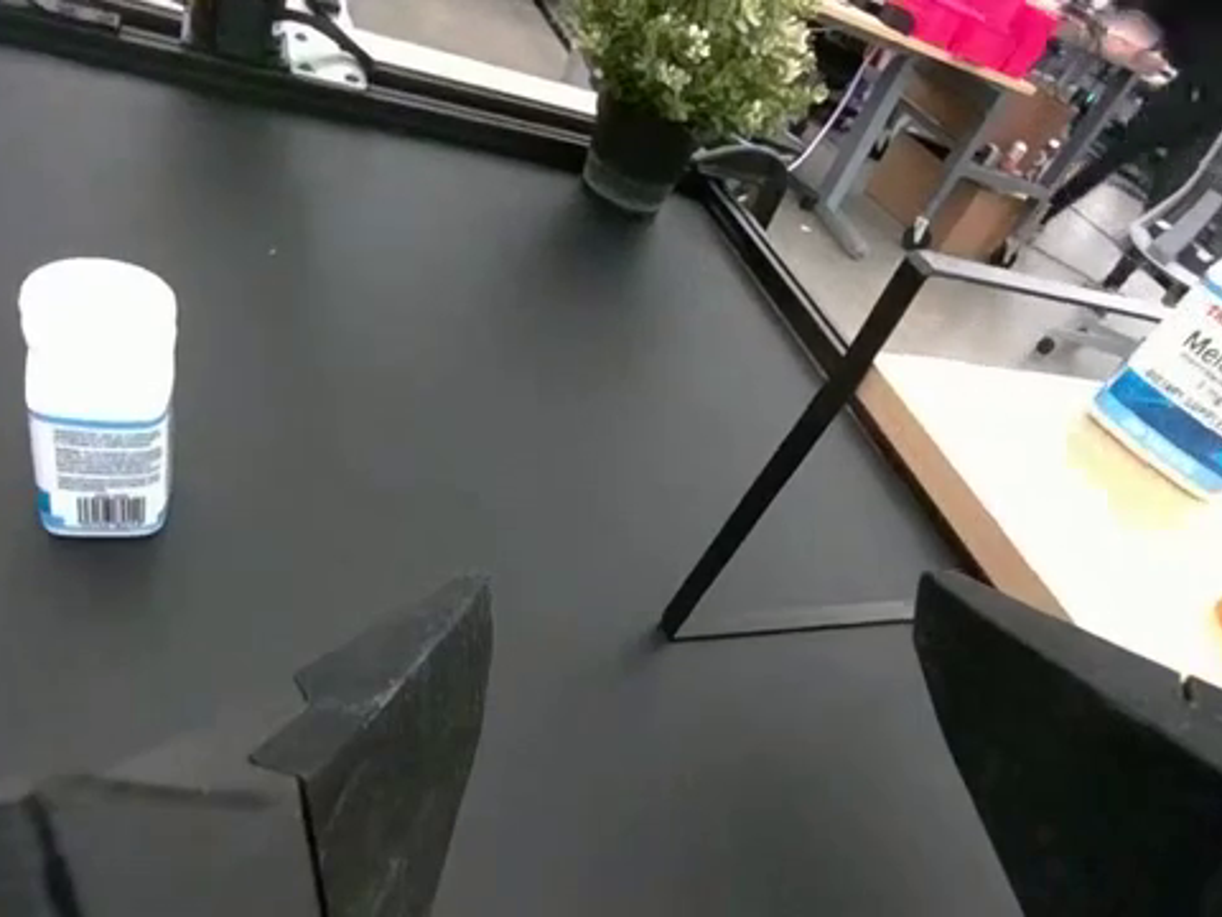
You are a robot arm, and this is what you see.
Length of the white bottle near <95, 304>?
I'd guess 9.1 cm.
